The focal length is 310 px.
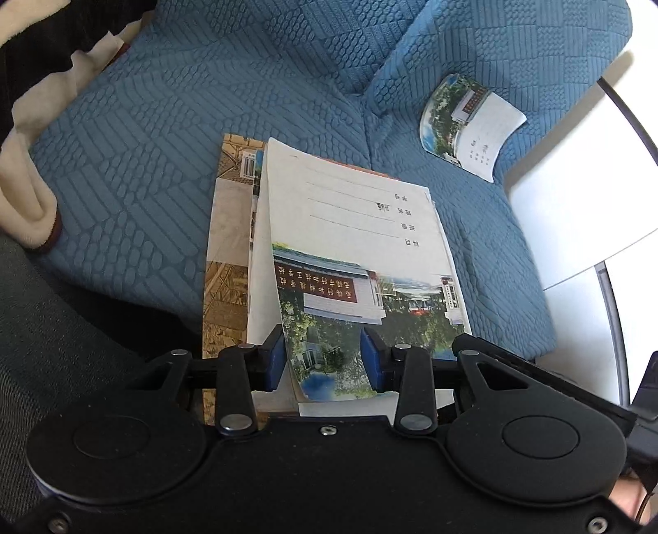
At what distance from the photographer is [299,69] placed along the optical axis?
1.327 ft

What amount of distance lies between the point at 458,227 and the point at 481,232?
0.195 feet

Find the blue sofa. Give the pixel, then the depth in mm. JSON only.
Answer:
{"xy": [165, 164], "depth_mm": 241}

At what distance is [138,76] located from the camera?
26.2 centimetres

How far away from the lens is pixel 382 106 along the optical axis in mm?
427

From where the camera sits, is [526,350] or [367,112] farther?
[367,112]

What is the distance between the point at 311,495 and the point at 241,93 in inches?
15.20

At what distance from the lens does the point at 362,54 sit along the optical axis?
0.38 meters

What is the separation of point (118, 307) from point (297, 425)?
183 millimetres

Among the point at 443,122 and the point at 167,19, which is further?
the point at 443,122

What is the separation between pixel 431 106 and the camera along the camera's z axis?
0.46m

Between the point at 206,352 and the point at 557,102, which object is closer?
the point at 206,352

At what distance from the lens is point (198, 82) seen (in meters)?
0.30

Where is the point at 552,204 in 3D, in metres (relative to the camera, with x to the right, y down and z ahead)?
(0.498, -0.131, 0.545)

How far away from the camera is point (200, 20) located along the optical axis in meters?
0.32

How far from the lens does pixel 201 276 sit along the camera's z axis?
0.22m

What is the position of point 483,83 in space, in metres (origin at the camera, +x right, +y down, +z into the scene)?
(0.264, -0.304, 0.411)

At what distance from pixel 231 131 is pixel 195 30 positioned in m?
0.22
